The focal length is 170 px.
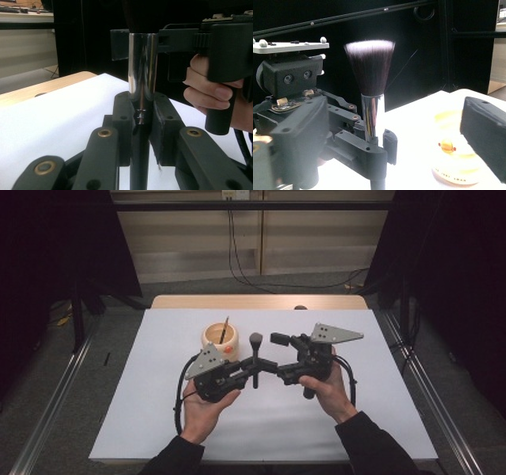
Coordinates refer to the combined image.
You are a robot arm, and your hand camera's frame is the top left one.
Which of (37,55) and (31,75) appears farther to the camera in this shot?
(31,75)

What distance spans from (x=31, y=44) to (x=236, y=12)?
1.715m

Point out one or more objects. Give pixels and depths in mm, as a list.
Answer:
- makeup brush (141, 103): 79 mm

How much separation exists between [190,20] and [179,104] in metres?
0.608

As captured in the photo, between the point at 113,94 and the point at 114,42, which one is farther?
the point at 113,94

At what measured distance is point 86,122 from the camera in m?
0.383

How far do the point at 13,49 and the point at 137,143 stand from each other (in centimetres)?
167.5

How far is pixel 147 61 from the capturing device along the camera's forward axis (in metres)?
0.072

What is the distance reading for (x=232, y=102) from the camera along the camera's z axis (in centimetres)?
16.6

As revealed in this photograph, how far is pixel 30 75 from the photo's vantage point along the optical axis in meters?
1.741

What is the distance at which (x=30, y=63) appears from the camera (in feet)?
5.181

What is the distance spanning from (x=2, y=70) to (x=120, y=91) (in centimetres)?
132.4

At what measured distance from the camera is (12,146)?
0.962ft

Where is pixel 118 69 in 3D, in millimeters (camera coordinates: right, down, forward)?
(-65, -199, 1333)

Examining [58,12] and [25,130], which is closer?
[25,130]

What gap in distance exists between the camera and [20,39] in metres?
1.434

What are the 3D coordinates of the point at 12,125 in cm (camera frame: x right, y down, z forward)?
(-22.9, 6.1, 34.0)

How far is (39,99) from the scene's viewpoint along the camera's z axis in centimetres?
43.7
